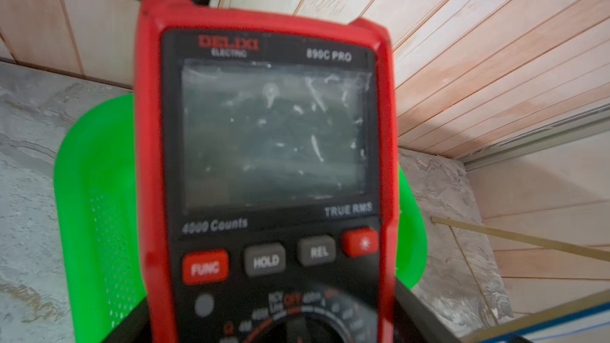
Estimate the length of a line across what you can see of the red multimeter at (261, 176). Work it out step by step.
Real span ≈ 7.1 cm
Edge pixels: (136, 176), (398, 176)
Apparent span = 398 − 136 = 262 px
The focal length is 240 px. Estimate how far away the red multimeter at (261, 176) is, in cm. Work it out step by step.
Depth = focal length × real span / apparent span = 240 × 7.1 / 262 = 6.5 cm
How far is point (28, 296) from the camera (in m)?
0.212
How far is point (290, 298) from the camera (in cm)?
6.3
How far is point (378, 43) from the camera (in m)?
0.072
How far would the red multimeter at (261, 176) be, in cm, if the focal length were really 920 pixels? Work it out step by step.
Depth = focal length × real span / apparent span = 920 × 7.1 / 262 = 24.9 cm
